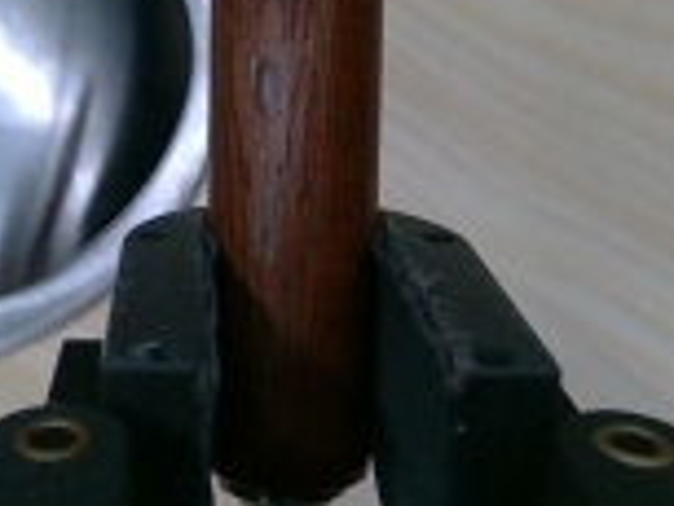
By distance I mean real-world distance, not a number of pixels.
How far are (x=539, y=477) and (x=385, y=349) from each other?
0.066ft

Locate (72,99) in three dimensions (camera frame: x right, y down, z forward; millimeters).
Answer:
(-62, -36, 217)

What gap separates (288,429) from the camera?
0.09 m

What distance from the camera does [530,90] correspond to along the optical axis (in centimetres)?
23.0

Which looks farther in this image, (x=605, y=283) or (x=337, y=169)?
(x=605, y=283)

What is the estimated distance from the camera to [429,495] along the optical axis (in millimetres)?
80

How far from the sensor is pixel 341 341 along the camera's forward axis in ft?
0.30

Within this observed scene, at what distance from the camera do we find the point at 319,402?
92 mm

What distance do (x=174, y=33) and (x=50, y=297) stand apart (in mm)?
71

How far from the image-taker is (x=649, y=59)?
0.770 feet

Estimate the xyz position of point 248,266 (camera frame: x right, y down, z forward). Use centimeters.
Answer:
(-0.9, 0.1, 9.1)

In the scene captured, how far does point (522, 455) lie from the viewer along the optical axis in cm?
7.6

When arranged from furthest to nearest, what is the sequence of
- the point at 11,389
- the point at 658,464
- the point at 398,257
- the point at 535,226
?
1. the point at 535,226
2. the point at 11,389
3. the point at 398,257
4. the point at 658,464

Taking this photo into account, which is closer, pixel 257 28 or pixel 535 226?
pixel 257 28

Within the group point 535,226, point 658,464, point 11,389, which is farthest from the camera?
point 535,226

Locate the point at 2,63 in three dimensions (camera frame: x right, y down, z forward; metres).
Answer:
(-0.080, -0.045, 0.217)

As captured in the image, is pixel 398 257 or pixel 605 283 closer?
pixel 398 257

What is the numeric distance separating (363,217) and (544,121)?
0.474 ft

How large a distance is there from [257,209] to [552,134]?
0.15 meters

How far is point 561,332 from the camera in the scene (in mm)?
207

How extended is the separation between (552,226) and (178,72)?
91 millimetres

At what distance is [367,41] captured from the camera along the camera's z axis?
90 mm
